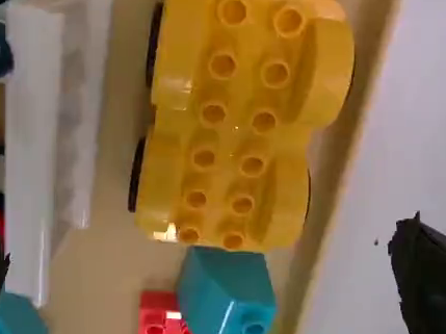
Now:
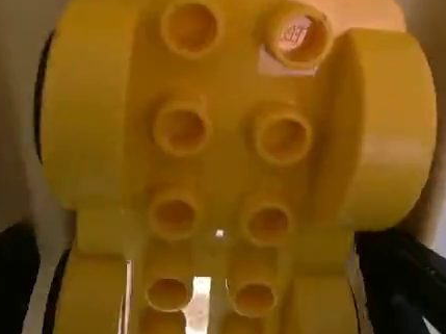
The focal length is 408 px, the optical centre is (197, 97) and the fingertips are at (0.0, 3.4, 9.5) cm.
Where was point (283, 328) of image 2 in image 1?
[267, 187]
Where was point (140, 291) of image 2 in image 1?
[187, 160]
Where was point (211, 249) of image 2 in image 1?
[230, 138]
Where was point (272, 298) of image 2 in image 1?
[262, 166]
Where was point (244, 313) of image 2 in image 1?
[246, 174]
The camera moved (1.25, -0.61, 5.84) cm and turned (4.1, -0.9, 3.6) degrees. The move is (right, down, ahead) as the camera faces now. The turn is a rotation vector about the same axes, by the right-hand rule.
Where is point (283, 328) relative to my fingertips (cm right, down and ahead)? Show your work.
In image 1: (267, 187)
Lens distortion: small
With the camera's turn undone = (267, 187) rotated by (-4.1, 0.9, -3.6) degrees = (282, 214)
Disparity in y = 214 - 328 = -114 px
Pixels from centre = 214 - 97 = 117 px
Depth = (focal length * move down - pixels from centre * move ahead) / disparity = (408 * (-0.61) - 117 * 5.84) / (-114) = (-248.88 - 683.28) / (-114) = -932.16 / (-114) = 8.2 cm
Right of the camera = (x - centre x) * depth / focal length = (283 - 197) * 8.2 / 408 = 1.7 cm
Down from the camera = (y - centre y) * depth / focal length = (328 - 97) * 8.2 / 408 = 4.6 cm
Offset = (right, down, depth) - fingertips = (1.7, 4.6, 8.2) - (0.0, 3.4, 9.5) = (1.7, 1.2, -1.3) cm
If I closed now, would that point be between the fingertips? yes
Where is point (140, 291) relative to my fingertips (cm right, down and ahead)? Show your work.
In image 1: (187, 160)
Lens distortion: small
With the camera's turn undone = (187, 160) rotated by (-4.1, 0.9, -3.6) degrees = (198, 191)
Disparity in y = 191 - 291 = -100 px
Pixels from centre = 191 - 97 = 94 px
Depth = (focal length * move down - pixels from centre * move ahead) / disparity = (408 * (-0.61) - 94 * 5.84) / (-100) = (-248.88 - 548.96) / (-100) = -797.84 / (-100) = 8.0 cm
Right of the camera = (x - centre x) * depth / focal length = (140 - 197) * 8.0 / 408 = -1.1 cm
Down from the camera = (y - centre y) * depth / focal length = (291 - 97) * 8.0 / 408 = 3.8 cm
Offset = (right, down, depth) - fingertips = (-1.1, 3.8, 8.0) - (0.0, 3.4, 9.5) = (-1.1, 0.4, -1.5) cm
If I closed now, would that point be between the fingertips? yes
